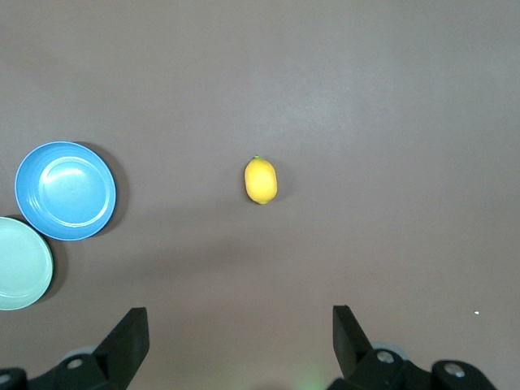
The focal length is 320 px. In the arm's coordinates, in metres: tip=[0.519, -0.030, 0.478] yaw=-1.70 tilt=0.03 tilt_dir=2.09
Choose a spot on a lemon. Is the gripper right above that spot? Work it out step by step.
Lemon: at (258, 175)
Where the gripper would land: (259, 197)
Error right in the picture ≈ 0.001 m
Error up in the picture ≈ 0.042 m
Picture right, in the arm's axes = (cos(yaw), sin(yaw)) = (cos(-1.70), sin(-1.70)) = (-0.129, -0.992)
Picture up, in the arm's axes = (-sin(yaw), cos(yaw)) = (0.992, -0.129)
Move = error right × picture right + error up × picture up = 0.001 × (-0.129, -0.992) + 0.042 × (0.992, -0.129) = (0.042, -0.006) m
Goal = tip + move = (0.519, -0.030) + (0.042, -0.006) = (0.561, -0.036) m
Length of the move = √(0.042² + (-0.006)²) = 0.042 m
Lined up (within 0.02 m)? 0.042 ≥ 0.02, so no
